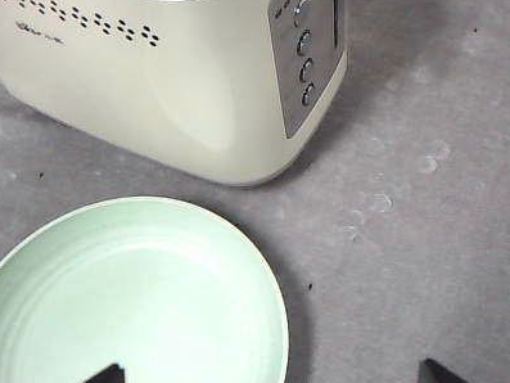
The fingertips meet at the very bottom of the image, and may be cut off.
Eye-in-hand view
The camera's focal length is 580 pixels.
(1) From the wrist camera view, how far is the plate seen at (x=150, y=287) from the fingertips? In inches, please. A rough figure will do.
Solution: 10 in
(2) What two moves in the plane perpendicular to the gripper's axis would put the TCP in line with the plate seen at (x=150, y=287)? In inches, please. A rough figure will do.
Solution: left: 3 in / down: 4 in
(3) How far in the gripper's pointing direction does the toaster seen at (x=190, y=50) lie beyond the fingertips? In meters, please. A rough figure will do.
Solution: 0.18 m
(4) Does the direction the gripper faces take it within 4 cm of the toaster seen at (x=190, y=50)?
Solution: no
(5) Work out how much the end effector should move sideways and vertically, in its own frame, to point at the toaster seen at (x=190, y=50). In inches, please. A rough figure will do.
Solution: left: 2 in / up: 2 in
